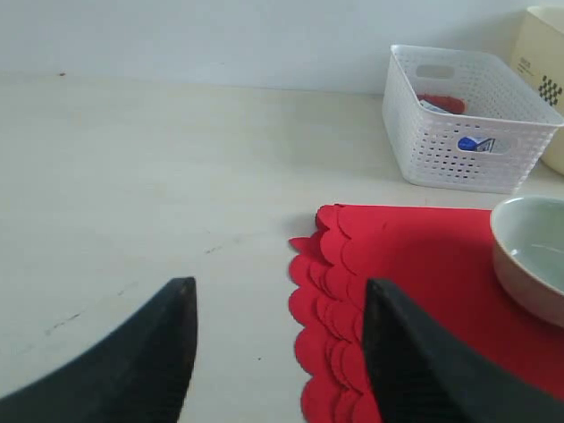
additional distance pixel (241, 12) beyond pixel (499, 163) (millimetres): 134
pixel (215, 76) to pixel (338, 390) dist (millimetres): 494
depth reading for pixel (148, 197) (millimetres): 430
